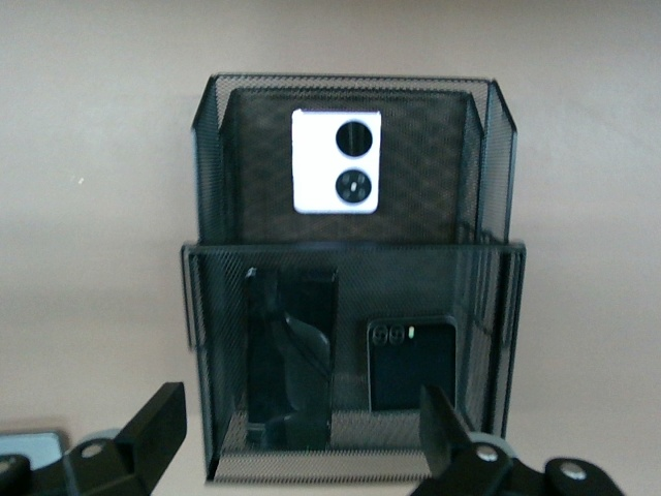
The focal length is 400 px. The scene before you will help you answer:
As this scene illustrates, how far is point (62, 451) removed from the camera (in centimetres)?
48.3

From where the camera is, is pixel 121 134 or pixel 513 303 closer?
pixel 513 303

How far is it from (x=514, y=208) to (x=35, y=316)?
0.555 m

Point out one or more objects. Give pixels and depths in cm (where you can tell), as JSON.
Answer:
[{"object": "small black phone", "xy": [412, 362], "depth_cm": 32.3}, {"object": "lilac-white phone", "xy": [336, 159], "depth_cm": 34.2}, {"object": "long phone", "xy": [290, 357], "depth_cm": 33.1}, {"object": "basket", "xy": [351, 253]}]

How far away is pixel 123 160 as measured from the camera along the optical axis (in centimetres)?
41.9

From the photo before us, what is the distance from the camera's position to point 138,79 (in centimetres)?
40.3

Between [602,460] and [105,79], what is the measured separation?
2.418 ft

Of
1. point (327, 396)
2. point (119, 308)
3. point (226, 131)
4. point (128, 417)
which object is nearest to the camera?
point (327, 396)

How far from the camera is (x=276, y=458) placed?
0.343m

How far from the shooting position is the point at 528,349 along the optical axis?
0.476 meters

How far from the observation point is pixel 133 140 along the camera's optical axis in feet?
1.363

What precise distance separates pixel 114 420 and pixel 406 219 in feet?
1.391

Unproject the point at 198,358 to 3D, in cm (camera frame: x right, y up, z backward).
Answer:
(-10.7, -8.6, -31.7)

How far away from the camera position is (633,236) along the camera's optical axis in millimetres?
450

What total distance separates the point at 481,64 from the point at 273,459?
1.408 ft

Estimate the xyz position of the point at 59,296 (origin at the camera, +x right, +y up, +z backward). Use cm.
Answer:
(-31.0, -5.3, -44.8)

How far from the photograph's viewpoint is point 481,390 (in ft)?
1.172

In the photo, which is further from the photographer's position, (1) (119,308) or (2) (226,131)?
(1) (119,308)
